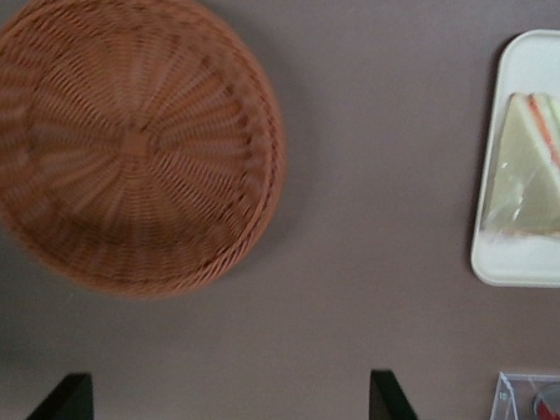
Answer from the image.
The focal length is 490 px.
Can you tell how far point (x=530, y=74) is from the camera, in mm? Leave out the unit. 460
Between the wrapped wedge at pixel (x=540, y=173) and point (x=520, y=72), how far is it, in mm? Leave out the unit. 103
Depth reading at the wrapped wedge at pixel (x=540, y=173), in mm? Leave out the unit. 473
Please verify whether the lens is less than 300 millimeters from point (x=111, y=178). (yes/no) No.
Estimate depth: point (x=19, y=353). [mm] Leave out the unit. 584
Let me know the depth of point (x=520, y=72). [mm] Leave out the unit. 460
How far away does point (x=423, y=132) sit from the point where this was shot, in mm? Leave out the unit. 485
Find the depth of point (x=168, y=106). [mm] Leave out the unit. 477
